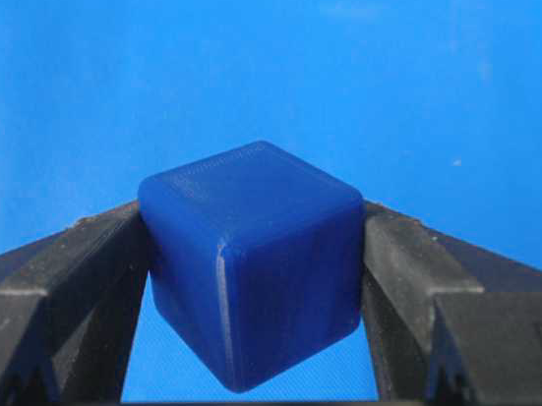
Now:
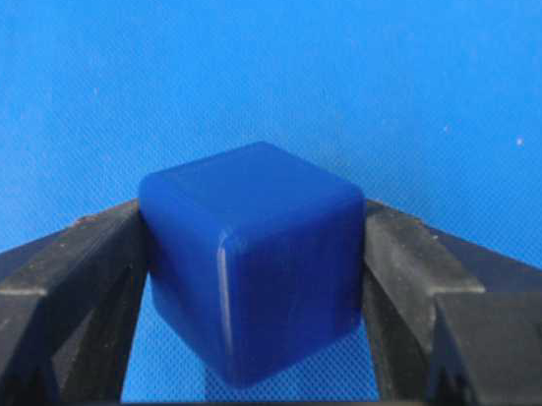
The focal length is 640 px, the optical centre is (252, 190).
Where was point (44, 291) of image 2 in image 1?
on the gripper
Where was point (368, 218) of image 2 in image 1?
on the gripper
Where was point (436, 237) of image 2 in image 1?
on the gripper
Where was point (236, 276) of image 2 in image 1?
moved
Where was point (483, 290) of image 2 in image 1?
on the gripper
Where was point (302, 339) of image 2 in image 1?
moved
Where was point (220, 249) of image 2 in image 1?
moved
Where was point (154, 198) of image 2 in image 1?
moved
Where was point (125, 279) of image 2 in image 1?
on the gripper
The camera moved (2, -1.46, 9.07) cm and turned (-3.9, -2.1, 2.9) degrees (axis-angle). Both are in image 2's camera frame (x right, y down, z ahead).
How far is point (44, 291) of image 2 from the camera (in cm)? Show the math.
Same point in image 1: it moves with the camera, so can't triangulate
Depth ≈ 9.5 cm
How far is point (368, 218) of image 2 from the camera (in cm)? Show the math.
Same point in image 1: it moves with the camera, so can't triangulate
Depth ≈ 13.8 cm
